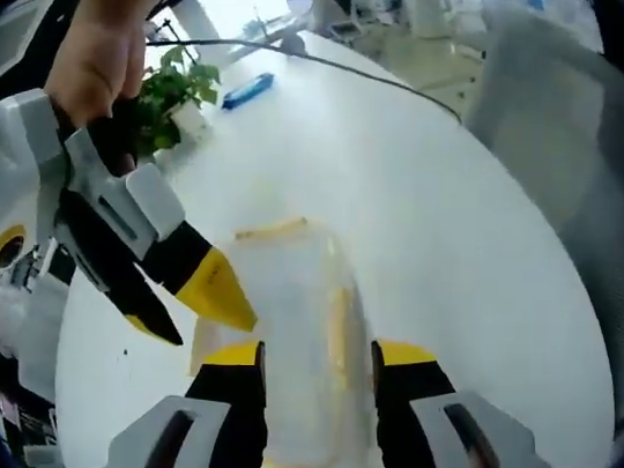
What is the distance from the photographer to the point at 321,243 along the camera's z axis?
260 mm

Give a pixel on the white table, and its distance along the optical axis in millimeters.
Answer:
[426,203], 236 millimeters

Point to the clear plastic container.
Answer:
[288,331]

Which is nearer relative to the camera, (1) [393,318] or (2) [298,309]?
(1) [393,318]

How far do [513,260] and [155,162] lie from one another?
918 mm

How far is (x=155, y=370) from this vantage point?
0.242 metres

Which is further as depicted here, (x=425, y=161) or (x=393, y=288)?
(x=425, y=161)

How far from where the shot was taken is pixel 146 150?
0.542 meters

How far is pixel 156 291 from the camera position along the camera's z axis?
0.322 meters

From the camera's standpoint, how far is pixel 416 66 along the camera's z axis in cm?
198.4

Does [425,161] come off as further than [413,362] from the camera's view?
Yes

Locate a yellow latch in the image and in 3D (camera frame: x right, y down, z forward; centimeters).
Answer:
[270,229], at (-5.0, -0.6, 29.9)

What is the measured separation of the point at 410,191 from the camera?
253 millimetres

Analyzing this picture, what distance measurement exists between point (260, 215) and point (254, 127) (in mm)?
276

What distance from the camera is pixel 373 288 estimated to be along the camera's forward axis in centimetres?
21.2

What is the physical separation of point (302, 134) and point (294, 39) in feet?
2.458

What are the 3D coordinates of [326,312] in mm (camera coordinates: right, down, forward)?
(13, 72, 216)

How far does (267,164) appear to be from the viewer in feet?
1.260

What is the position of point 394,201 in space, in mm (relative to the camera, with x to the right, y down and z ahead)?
(89, -35, 254)

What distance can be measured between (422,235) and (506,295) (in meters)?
0.102

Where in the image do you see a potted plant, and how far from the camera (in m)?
(166, 99), 0.469 m
